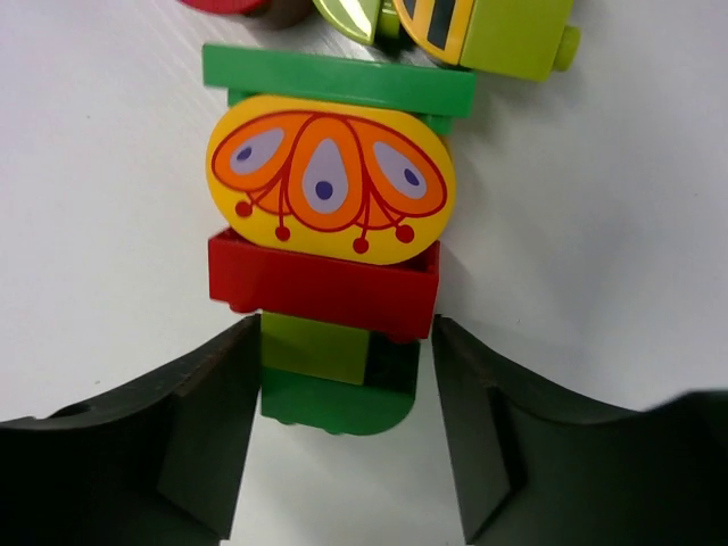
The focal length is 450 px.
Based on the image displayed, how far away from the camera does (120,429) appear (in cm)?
6.3

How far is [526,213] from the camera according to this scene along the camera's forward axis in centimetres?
13.5

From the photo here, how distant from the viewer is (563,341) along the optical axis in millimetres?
149

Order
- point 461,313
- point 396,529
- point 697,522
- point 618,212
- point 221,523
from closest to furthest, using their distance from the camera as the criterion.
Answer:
point 697,522, point 221,523, point 618,212, point 461,313, point 396,529

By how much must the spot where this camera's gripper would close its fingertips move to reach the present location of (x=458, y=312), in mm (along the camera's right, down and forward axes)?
(37, -5, 2)

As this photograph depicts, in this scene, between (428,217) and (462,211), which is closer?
(428,217)

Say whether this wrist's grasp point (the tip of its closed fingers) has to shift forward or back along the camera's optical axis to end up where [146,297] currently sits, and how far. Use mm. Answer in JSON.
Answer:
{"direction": "forward", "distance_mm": 21}

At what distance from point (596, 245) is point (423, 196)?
0.208ft

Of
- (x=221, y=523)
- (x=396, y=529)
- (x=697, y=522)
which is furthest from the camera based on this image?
(x=396, y=529)

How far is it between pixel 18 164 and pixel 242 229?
0.341 feet

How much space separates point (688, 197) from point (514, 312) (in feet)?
0.194

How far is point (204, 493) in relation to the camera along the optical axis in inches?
3.68

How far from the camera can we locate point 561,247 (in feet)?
0.450

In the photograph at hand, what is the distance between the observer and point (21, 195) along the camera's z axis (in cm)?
16.2

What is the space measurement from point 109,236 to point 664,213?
18.4 centimetres

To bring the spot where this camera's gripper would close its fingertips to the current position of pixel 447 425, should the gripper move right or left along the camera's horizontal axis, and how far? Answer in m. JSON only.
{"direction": "right", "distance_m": 0.029}

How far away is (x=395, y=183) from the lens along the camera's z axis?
0.107m

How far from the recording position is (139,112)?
0.143m

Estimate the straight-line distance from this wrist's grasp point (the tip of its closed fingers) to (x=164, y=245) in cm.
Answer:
7.4

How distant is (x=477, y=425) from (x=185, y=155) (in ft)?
0.397

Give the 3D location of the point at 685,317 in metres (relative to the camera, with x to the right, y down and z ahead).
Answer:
(0.100, 0.014, 0.139)

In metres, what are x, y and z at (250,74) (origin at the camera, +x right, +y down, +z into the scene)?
(-0.027, -0.046, 0.103)

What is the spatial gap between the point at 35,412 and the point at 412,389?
187 mm

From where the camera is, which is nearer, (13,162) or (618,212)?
(618,212)

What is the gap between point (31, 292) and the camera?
17.9 centimetres

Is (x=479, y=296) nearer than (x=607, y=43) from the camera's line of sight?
No

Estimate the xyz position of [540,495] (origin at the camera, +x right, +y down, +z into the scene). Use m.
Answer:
(0.024, 0.031, 0.061)
